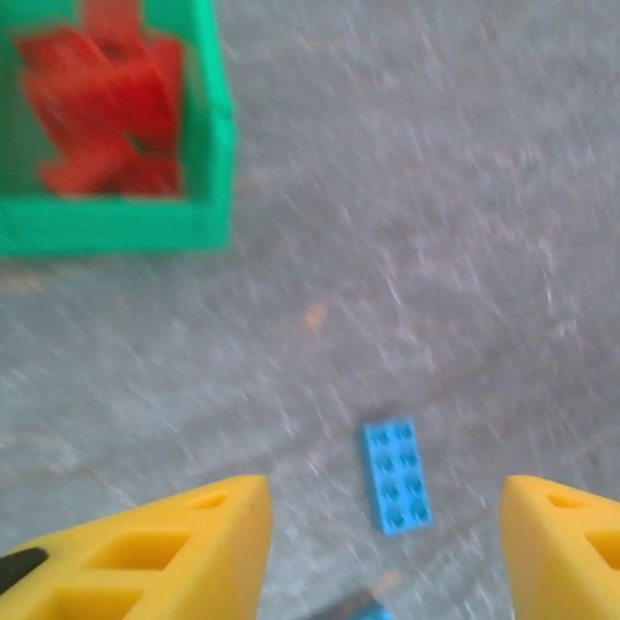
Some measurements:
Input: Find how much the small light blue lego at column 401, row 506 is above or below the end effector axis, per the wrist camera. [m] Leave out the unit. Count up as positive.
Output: -0.165
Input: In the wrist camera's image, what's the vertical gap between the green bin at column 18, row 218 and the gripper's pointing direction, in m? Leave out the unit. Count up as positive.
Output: +0.006
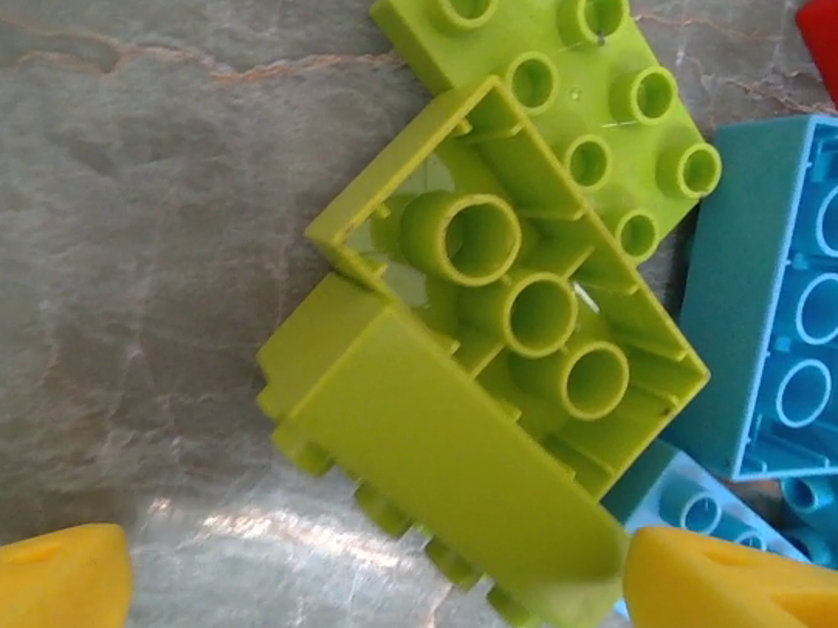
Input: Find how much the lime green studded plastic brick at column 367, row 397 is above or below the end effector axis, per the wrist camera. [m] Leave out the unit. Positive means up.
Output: +0.031
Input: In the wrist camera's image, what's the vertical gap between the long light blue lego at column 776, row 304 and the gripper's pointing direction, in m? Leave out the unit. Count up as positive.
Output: +0.028
